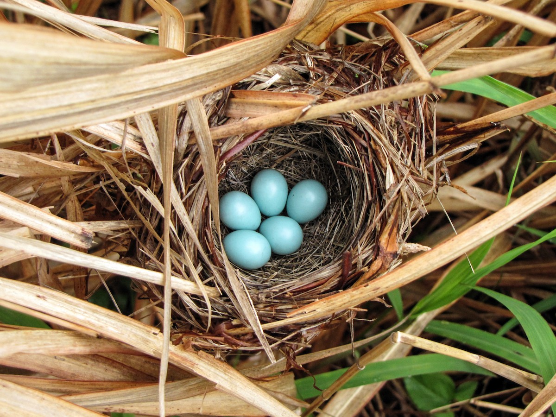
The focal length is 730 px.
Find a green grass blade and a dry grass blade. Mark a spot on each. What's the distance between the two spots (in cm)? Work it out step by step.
Green grass blade: at (388, 372), depth ≈ 33.6 cm
Dry grass blade: at (472, 359), depth ≈ 29.8 cm
Difference across the image ≈ 3.2 cm
Depth difference = 33.6 - 29.8 = 3.8 cm
Distance = √(difference across the image² + depth difference²) = √(3.2² + 3.8²) = 5.0 cm
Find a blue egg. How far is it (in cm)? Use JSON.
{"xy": [269, 192], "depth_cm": 37.4}
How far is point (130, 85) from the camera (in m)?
0.248
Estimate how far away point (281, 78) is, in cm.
31.5
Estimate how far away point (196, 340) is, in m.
0.299
